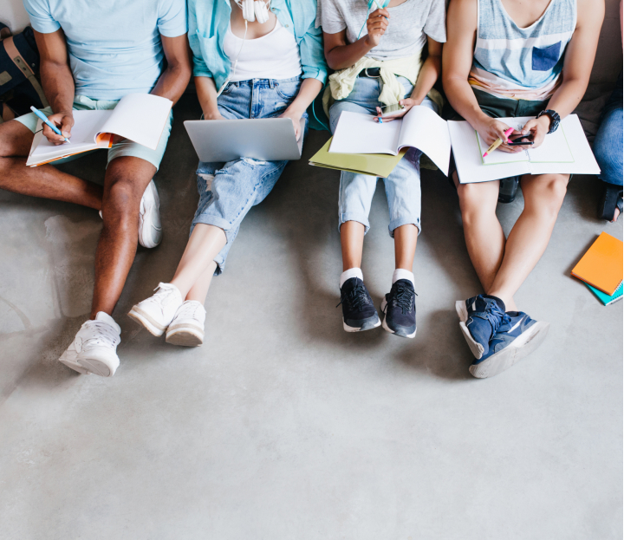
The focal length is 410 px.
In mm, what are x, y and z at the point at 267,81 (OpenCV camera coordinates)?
(-185, -784, 1694)

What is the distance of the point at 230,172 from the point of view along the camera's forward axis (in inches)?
60.4

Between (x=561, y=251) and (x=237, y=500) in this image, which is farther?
(x=561, y=251)

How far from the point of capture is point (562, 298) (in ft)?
4.78

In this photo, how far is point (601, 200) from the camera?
1.65 metres

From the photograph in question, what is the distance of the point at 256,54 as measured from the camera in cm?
166

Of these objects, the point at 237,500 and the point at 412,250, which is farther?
the point at 412,250

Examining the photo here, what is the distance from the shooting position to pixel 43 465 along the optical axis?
3.95 feet

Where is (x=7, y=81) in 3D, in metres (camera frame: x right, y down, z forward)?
(-1.39, -0.86, 1.86)

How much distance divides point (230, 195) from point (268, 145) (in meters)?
0.24

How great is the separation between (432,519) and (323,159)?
3.75 ft

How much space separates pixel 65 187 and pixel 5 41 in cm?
78

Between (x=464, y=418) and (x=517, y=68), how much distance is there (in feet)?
4.29

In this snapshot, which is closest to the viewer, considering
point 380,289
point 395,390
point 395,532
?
point 395,532

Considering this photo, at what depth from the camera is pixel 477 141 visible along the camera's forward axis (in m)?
1.53

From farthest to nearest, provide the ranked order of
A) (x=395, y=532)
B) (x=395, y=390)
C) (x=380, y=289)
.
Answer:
(x=380, y=289), (x=395, y=390), (x=395, y=532)

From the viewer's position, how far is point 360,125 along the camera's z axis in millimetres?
1556

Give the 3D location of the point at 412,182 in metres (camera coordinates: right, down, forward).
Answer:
(0.37, -0.33, 1.52)

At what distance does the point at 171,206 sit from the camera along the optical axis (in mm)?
1819

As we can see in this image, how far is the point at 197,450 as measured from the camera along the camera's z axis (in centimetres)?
121

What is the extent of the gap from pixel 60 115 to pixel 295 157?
893 millimetres

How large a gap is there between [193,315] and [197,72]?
41.8 inches

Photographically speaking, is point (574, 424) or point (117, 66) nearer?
point (574, 424)
